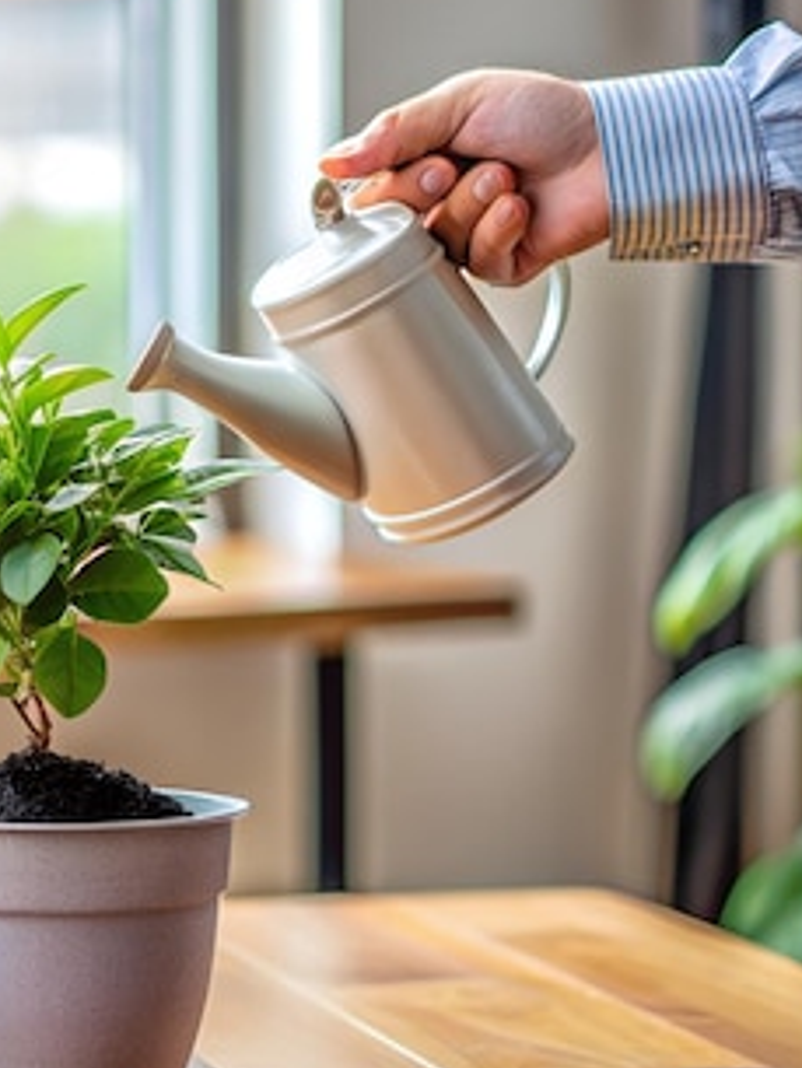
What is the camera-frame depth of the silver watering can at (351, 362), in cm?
132.8
